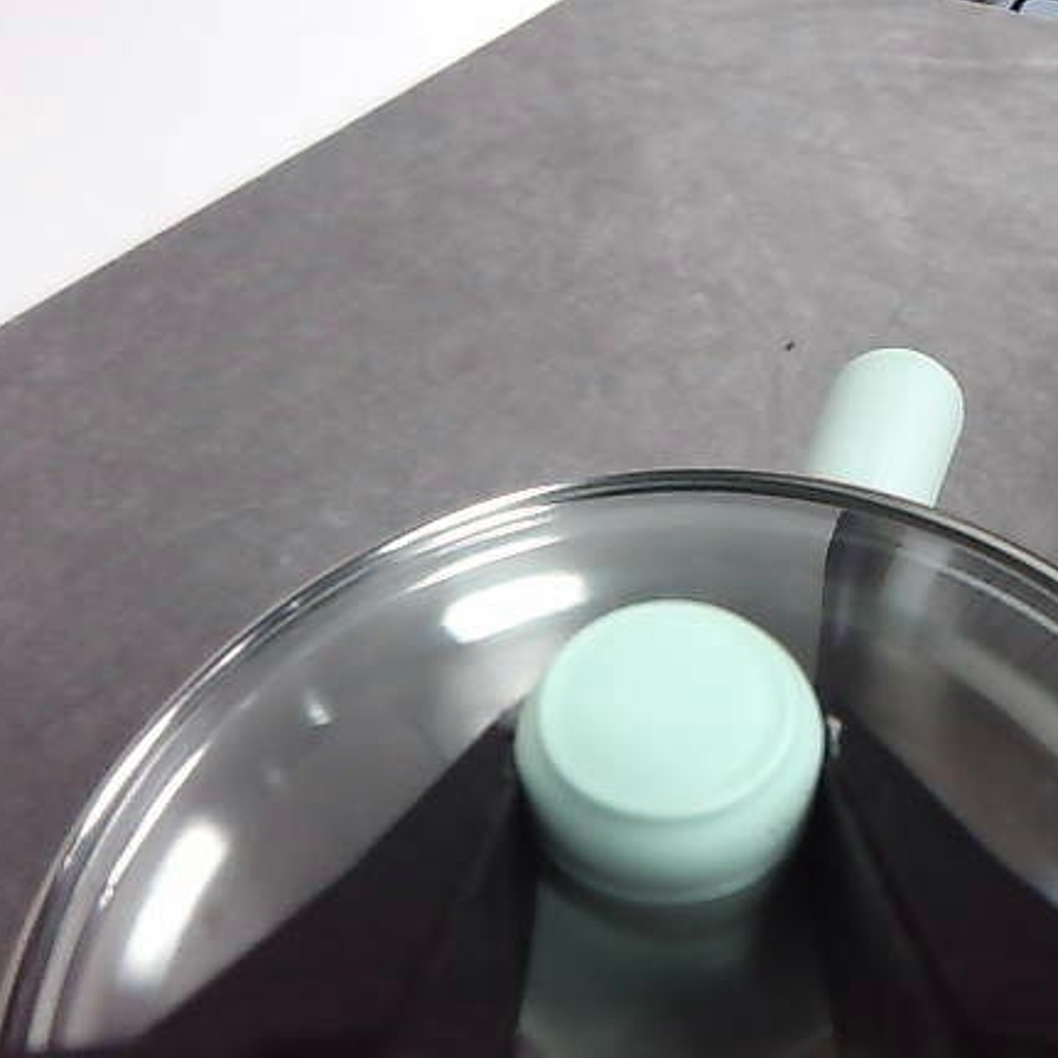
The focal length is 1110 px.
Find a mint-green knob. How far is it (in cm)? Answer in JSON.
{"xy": [671, 725], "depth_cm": 10.8}
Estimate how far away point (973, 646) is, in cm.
17.9
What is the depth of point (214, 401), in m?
0.433
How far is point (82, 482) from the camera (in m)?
0.401
